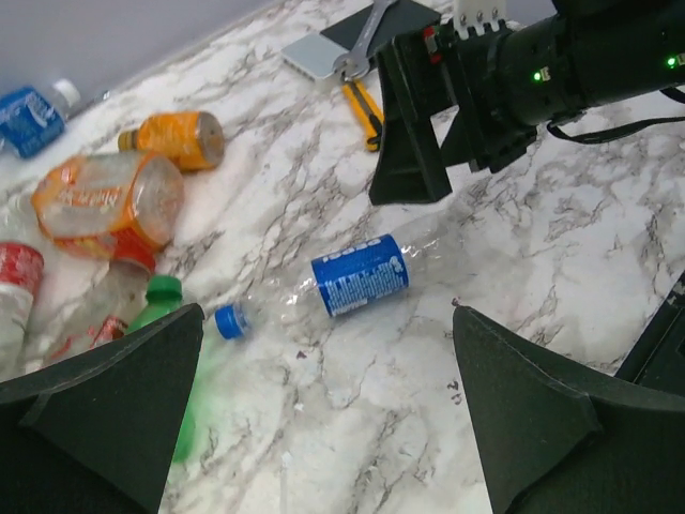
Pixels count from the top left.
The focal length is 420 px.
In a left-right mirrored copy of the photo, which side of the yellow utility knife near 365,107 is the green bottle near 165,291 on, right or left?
Right
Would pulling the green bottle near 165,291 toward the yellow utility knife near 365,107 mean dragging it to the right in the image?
Yes
